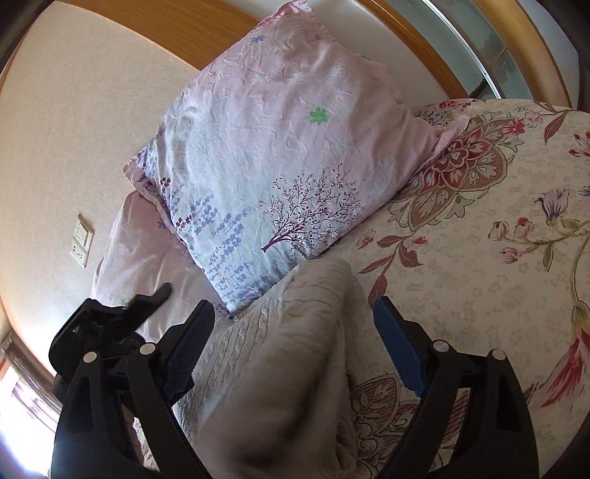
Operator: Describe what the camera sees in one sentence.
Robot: A gripper's black fingers are over a bed with a floral cover, with a light knit item between them and patterned pillows behind, next to a pale wall.
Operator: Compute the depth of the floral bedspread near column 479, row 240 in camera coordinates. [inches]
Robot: I'd estimate 4.8 in.
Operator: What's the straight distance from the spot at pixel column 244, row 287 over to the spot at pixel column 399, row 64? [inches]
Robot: Just about 20.5 in.
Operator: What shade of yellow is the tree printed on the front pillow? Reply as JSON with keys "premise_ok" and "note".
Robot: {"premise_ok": false, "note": "The tree print isn't yellow, it's a dark purple-maroon."}
